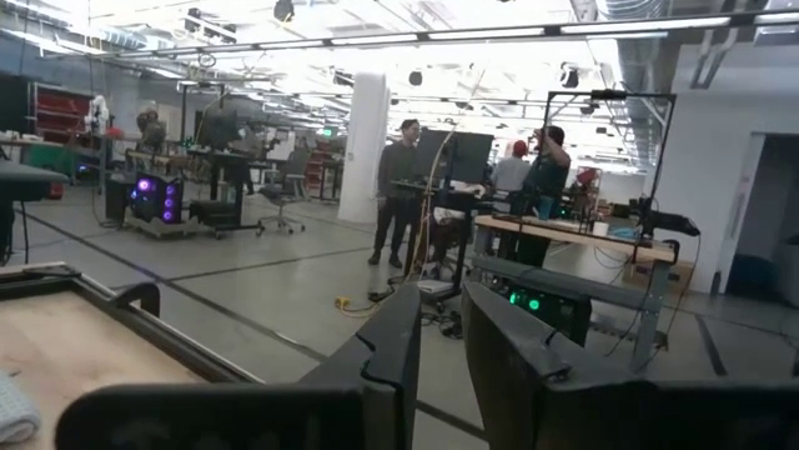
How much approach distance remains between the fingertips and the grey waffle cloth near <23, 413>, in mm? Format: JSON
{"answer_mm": 166}

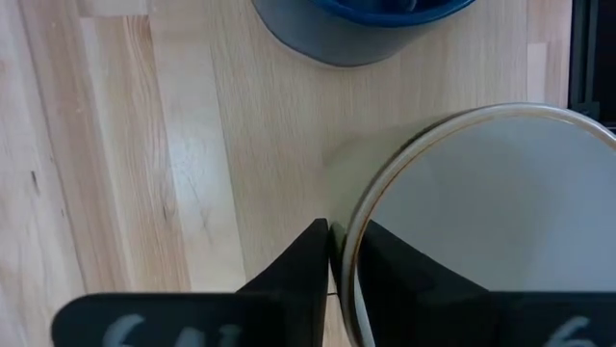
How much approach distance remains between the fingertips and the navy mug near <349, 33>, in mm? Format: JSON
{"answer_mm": 41}

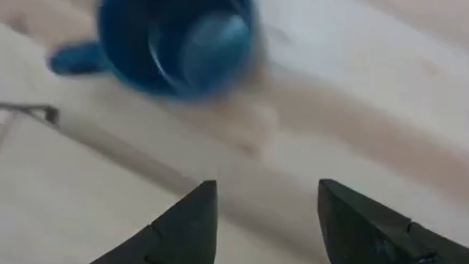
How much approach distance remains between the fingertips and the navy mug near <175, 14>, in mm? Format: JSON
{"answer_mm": 215}

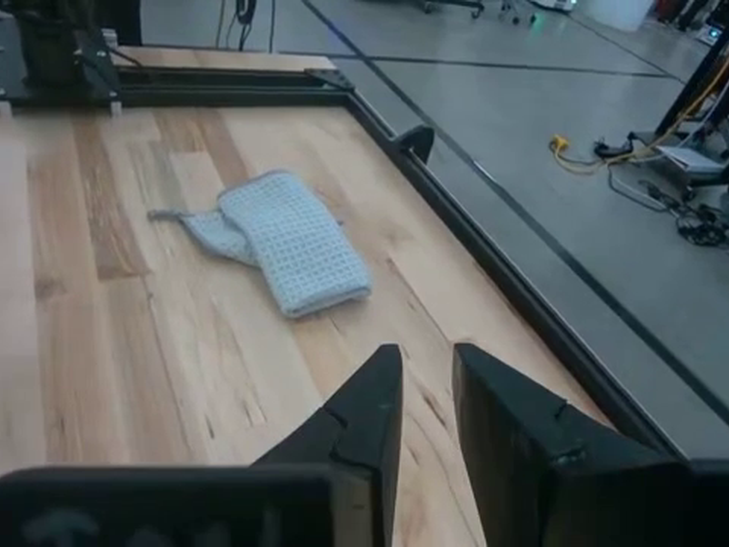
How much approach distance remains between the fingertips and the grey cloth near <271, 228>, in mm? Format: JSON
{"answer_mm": 338}

